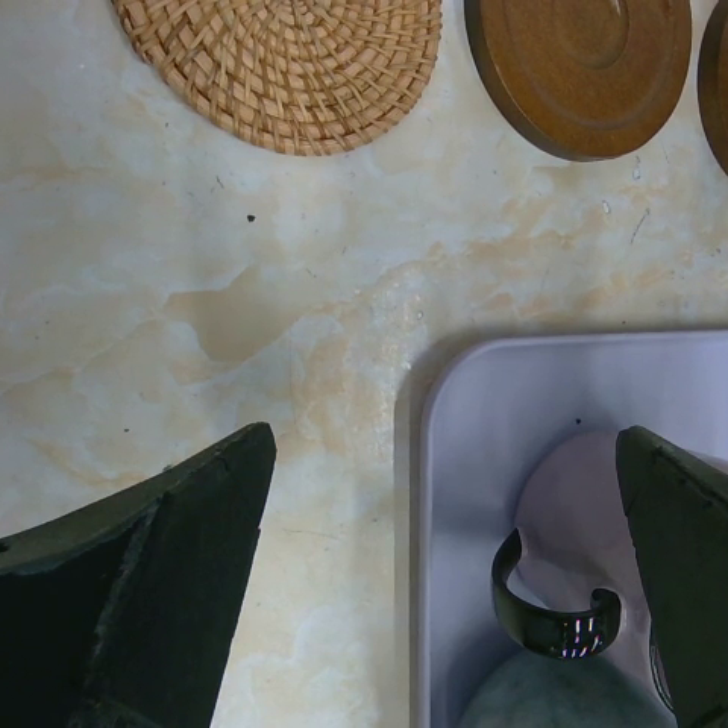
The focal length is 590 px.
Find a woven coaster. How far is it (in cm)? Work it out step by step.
Pixel: (301, 76)
Endpoints: (163, 77), (428, 77)
Apparent size = 428 − 163 = 265 px
True size ≈ 8.8 cm
Depth = focal length × true size ÷ apparent size = 590 × 8.8 ÷ 265 = 19.6 cm
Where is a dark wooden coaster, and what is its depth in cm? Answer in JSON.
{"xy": [583, 75], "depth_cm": 23.8}
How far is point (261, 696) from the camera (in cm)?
21.9
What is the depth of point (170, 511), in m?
0.10
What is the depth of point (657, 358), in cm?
28.5
